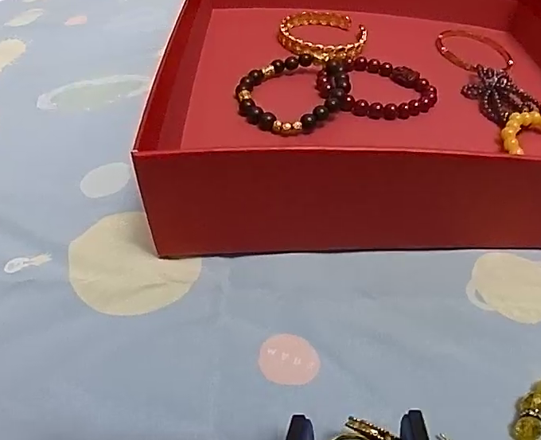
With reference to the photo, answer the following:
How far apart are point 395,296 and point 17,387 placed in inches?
5.37

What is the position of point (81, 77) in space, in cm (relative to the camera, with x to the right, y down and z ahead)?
(-11.8, -9.0, 27.9)

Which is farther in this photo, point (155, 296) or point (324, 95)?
point (324, 95)

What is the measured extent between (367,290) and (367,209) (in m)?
0.03

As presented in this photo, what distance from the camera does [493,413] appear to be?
0.445 feet

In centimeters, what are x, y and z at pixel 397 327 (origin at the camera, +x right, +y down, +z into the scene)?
(4.3, 3.6, 15.8)

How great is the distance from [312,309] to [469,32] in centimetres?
27.4

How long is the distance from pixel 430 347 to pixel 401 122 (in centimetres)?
13.0

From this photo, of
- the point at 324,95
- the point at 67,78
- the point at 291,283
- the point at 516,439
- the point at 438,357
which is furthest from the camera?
the point at 67,78

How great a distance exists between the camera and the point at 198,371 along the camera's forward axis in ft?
0.49

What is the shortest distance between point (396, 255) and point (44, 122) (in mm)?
197

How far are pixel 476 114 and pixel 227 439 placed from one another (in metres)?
0.22

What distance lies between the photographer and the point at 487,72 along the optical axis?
271mm

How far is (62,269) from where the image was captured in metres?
0.18

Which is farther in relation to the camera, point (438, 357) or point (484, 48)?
point (484, 48)

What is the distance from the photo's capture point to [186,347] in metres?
0.15

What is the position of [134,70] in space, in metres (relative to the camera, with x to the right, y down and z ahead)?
(-0.084, -0.092, 0.280)

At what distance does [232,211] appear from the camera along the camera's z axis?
0.532 ft

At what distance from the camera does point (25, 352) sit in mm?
152

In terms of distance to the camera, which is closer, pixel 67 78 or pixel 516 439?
pixel 516 439

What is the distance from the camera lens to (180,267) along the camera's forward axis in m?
0.18

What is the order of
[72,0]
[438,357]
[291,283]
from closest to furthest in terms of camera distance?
[438,357], [291,283], [72,0]

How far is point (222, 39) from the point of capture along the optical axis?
30.4 cm
